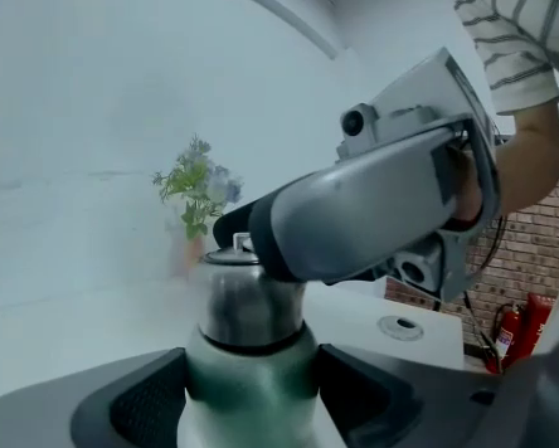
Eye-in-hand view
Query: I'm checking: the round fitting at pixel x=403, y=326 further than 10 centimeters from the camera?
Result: Yes
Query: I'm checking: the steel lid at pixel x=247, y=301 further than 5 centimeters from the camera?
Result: Yes
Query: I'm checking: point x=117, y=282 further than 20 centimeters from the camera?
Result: Yes
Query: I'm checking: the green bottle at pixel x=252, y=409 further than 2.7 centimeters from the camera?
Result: Yes
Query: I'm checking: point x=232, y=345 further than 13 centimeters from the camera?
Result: No
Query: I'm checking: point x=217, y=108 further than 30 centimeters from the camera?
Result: Yes
